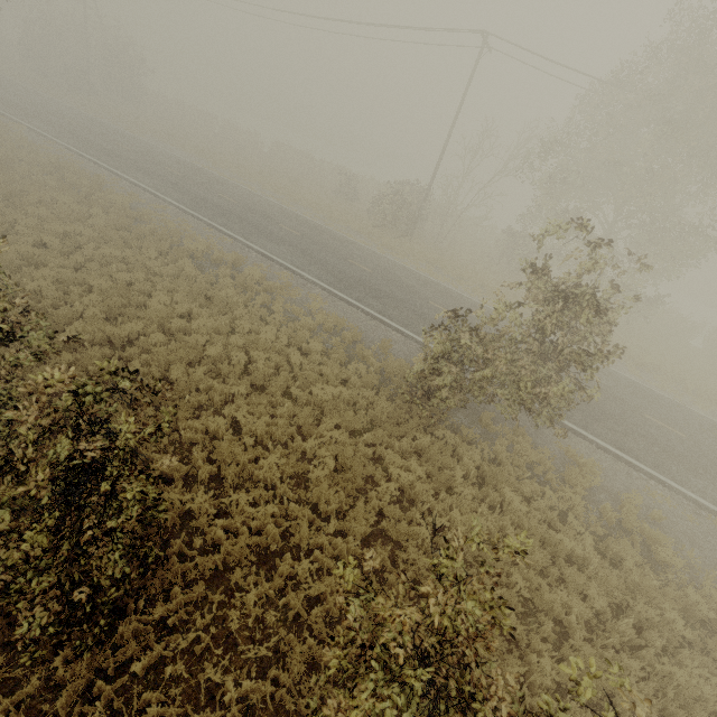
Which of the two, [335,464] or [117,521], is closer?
[117,521]

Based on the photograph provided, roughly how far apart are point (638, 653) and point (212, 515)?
870 centimetres

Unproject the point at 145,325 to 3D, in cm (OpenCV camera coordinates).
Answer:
(-639, -99, 1073)

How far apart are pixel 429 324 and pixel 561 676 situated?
1177 cm

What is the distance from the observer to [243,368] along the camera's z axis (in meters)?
10.5

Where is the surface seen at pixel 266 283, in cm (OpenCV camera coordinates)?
(-372, -300, 1444)

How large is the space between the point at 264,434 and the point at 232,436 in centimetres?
82

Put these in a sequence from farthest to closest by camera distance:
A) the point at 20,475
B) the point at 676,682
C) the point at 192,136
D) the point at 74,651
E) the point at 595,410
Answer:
1. the point at 192,136
2. the point at 595,410
3. the point at 676,682
4. the point at 74,651
5. the point at 20,475

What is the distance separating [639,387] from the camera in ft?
54.4

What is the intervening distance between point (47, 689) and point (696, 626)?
480 inches

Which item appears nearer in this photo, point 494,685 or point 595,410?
point 494,685

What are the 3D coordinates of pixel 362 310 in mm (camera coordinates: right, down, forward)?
(168, -2036, 15328)

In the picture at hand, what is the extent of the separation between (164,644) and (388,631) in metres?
4.39

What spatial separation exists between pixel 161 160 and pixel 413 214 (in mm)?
17848

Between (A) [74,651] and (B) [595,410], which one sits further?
(B) [595,410]

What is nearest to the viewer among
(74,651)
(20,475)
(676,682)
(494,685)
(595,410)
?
(494,685)

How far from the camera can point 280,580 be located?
6.17m

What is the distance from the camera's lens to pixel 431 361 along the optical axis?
376 inches

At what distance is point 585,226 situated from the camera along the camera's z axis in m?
7.47

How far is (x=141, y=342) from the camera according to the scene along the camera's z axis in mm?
9883
